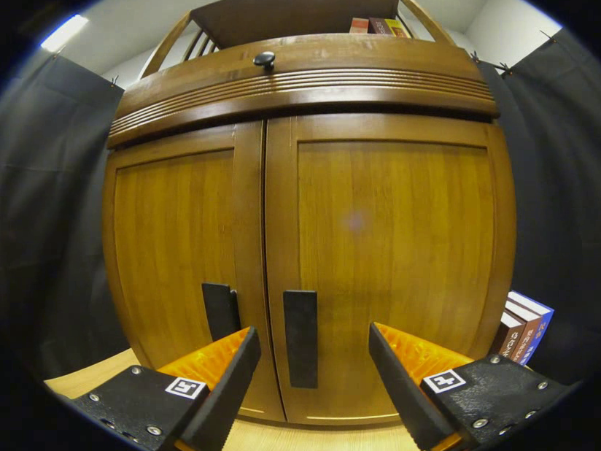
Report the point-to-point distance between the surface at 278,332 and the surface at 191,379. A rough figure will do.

approx 0.19m

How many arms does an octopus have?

An octopus has eight arms.

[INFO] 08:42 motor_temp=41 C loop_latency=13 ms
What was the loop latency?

13 ms

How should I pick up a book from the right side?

Grip one book firmly on both sides and lift it slowly so the others don't topple.

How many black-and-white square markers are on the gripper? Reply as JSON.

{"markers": 2}

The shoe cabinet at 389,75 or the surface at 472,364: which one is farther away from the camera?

Farther: the shoe cabinet at 389,75

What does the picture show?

A wide-angle view of a brown wooden cabinet with closed doors, with two orange and black gripper fingers in front and dark curtains on either side.

